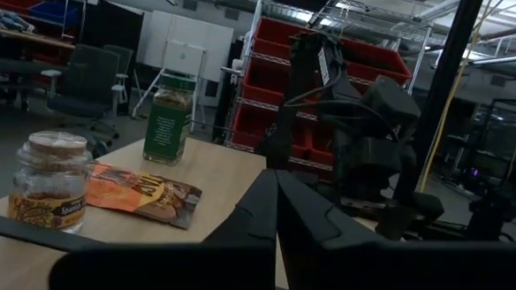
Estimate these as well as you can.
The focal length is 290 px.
Question: Would the centre of the photo get closer to the beige jar located at (50, 179) if the beige jar located at (50, 179) were nudged slightly rightward?
A: no B: yes
Answer: B

Question: Suppose the image were accidentally flipped horizontally. Would the beige jar located at (50, 179) then show up to the right or left of the packet located at (143, 196)?
A: right B: left
Answer: A

Question: Would turning the camera to the right make the green jar located at (167, 118) drift toward the edge of the frame?
A: no B: yes
Answer: B

Question: Which fits the blank to make this false, closer to or farther from: 'the beige jar located at (50, 179) is ___ the camera than the green jar located at (167, 118)'?
A: farther from B: closer to
Answer: A

